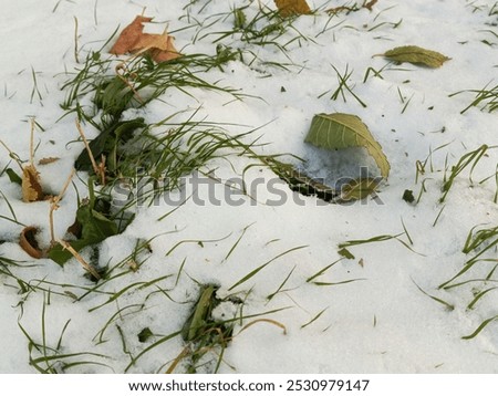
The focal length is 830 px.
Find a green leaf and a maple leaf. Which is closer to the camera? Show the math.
Green leaf: pixel (345, 136), depth: about 77.6 cm
Maple leaf: pixel (145, 42), depth: about 89.2 cm
Comparison: 77.6 < 89.2
Closer to the camera: green leaf
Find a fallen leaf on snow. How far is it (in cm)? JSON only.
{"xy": [416, 55], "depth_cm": 89.8}
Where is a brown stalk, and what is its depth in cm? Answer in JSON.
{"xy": [55, 207], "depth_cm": 69.3}
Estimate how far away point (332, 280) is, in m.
0.69
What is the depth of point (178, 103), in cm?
80.9
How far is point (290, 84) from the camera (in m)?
0.87
